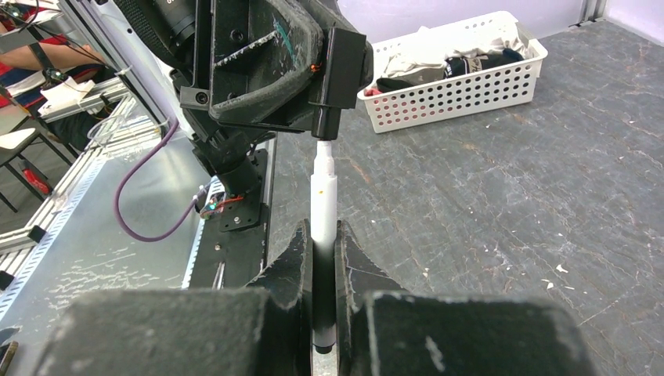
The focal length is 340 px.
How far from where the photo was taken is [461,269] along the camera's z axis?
1.301ft

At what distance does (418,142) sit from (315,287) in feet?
1.735

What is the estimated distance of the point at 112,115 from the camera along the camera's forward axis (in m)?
1.073

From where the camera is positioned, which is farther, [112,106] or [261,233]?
[112,106]

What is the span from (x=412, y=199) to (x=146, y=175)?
0.592 m

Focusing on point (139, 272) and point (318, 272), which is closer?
point (318, 272)

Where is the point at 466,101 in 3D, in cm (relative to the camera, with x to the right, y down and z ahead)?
(22.6, -14.6, 56.2)

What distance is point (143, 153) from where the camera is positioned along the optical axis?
2.727ft

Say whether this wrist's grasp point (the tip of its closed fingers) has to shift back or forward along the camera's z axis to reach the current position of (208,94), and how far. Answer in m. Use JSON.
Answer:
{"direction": "forward", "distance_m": 0.020}

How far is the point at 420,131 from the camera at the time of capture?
1.949 feet

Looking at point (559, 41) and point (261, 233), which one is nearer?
point (261, 233)

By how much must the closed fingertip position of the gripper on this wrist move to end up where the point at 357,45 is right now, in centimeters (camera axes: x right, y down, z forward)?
(1.0, -6.1, -4.5)

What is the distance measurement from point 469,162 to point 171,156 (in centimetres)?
63.9

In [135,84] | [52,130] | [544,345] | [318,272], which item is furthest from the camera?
[52,130]

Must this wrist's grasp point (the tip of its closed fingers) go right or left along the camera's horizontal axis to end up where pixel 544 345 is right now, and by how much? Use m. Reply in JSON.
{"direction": "right", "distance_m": 0.022}

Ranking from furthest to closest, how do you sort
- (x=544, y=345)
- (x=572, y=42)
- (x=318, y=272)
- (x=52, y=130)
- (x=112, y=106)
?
(x=52, y=130) > (x=112, y=106) > (x=572, y=42) > (x=318, y=272) > (x=544, y=345)

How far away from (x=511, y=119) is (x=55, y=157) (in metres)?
3.304

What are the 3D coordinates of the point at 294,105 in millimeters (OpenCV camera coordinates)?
(-17, -38, 154)

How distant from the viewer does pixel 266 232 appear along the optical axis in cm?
52.8

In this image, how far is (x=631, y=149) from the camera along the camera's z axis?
445 millimetres

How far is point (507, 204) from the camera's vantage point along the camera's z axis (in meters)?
0.440

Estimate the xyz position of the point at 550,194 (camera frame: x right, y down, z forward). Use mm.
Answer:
(284, 7, 432)

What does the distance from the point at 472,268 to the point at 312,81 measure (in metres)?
0.355

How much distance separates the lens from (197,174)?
69.4cm

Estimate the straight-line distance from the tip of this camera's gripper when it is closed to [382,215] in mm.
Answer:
347

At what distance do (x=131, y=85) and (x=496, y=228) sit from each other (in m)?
0.801

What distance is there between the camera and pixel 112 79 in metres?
1.271
